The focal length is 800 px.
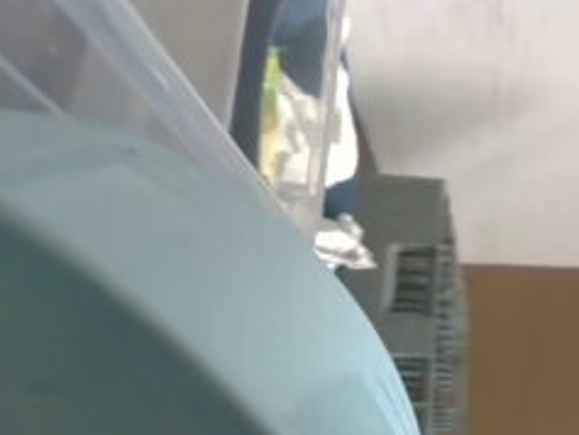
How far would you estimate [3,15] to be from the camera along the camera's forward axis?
0.147 meters

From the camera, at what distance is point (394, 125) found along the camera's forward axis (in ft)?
2.759

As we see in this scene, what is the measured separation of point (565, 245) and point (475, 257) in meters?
0.151

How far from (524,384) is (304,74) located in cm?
87.1

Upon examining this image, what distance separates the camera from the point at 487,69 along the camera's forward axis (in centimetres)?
71.1

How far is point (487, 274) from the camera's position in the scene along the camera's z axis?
1250 mm

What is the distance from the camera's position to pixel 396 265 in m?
0.665

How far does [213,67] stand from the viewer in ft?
0.918

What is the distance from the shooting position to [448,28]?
0.657 meters

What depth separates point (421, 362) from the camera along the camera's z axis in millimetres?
629

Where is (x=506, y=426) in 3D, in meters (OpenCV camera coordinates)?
(0.331, 0.318, 1.160)

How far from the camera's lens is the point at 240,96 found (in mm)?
284

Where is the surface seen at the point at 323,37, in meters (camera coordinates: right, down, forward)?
(0.022, -0.103, 0.465)

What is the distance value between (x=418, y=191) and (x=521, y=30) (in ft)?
0.525

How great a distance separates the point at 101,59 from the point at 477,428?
112.7cm

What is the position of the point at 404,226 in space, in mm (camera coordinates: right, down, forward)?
(100, 8, 678)
